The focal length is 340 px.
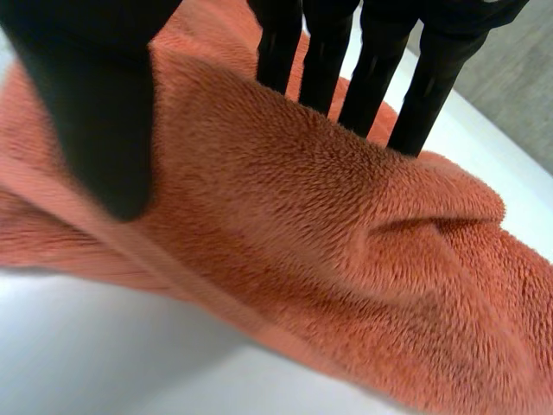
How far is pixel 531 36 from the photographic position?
55.0 centimetres

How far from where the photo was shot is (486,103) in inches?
24.20

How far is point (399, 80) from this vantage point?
0.518 metres

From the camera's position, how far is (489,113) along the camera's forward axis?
614mm

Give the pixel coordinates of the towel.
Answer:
[346,260]

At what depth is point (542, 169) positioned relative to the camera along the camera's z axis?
1.838 feet

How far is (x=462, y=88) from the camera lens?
25.06 inches

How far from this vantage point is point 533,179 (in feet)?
1.654
